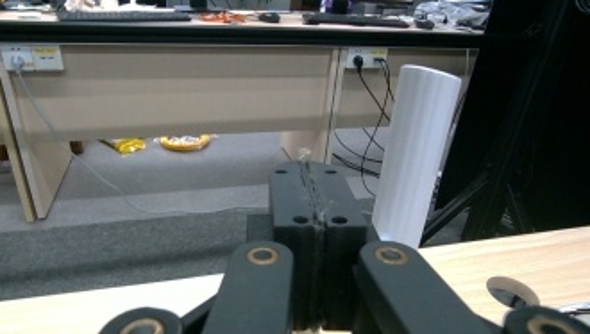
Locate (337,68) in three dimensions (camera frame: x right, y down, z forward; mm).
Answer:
(163, -390, 1551)

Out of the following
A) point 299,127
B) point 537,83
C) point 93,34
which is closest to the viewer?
point 93,34

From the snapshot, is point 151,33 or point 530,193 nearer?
point 151,33

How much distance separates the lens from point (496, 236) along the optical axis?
1.495 m

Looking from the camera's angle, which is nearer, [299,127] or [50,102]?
[50,102]

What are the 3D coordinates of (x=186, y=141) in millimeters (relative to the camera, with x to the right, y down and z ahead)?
(-615, -141, 2165)

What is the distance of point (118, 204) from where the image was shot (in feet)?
5.376

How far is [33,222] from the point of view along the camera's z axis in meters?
1.467

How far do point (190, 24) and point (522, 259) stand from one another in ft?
3.383

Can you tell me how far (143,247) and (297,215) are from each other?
1465 millimetres

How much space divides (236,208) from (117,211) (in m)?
0.504

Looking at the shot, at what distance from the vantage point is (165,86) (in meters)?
1.404

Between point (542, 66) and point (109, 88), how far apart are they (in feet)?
4.583

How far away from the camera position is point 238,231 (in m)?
1.554

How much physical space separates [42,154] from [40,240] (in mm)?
353

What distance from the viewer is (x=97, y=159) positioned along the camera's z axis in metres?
1.975

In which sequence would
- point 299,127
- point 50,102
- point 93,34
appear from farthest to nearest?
point 299,127, point 50,102, point 93,34

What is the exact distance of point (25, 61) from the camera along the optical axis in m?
1.205

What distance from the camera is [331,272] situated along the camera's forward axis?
8.4 cm

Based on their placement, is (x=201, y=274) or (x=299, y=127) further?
(x=299, y=127)

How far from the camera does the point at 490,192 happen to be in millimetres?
1405

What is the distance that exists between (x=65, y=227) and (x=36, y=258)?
0.583 feet

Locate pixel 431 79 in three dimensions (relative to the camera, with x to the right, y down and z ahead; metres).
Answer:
(0.043, -0.028, 0.125)
